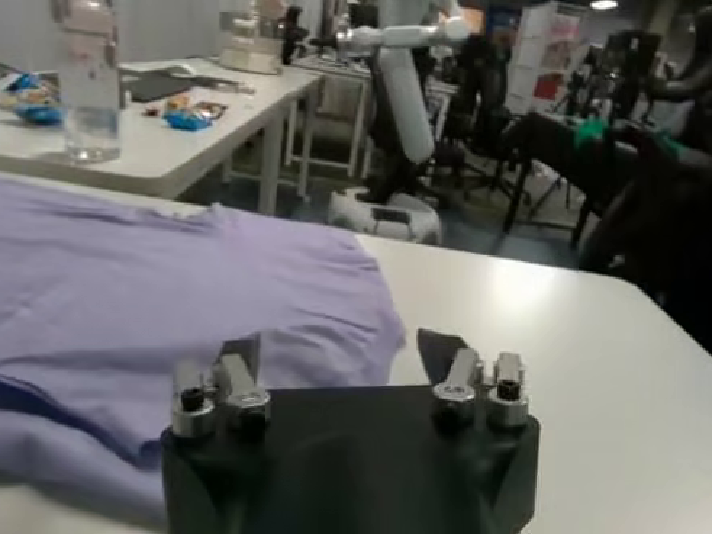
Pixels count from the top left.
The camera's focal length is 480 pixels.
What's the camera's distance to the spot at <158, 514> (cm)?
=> 23.4 centimetres.
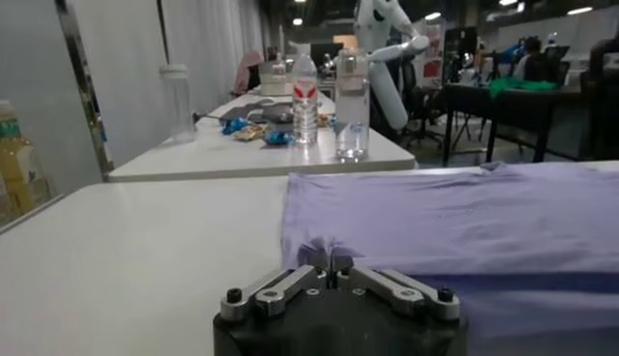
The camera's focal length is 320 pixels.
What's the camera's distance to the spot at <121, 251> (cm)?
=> 35.3 centimetres.
